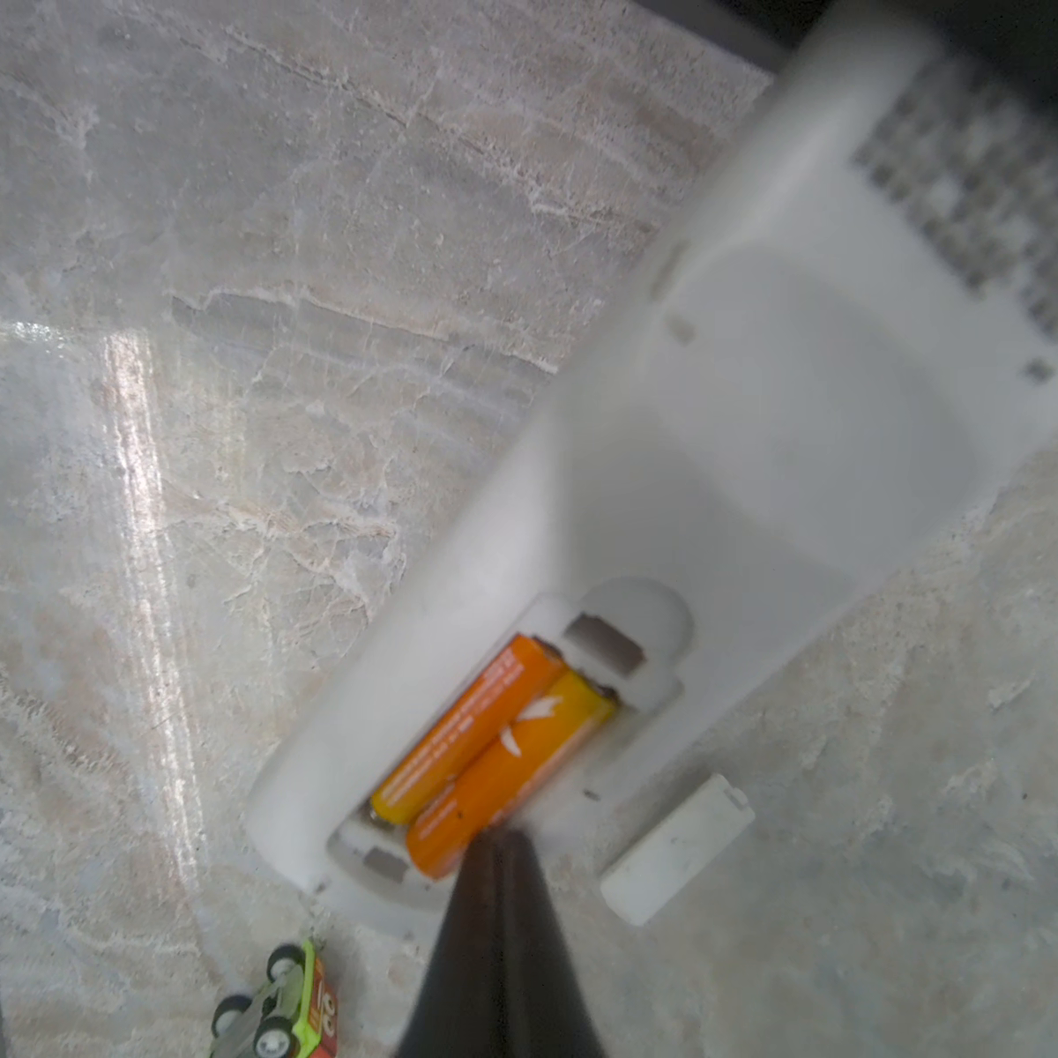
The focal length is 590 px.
To find the batteries in the image after spotting the white remote control, should I look right or left?
Options: left | right
left
Which side of the white remote control is the batteries not on, right or left?
Options: left | right
right
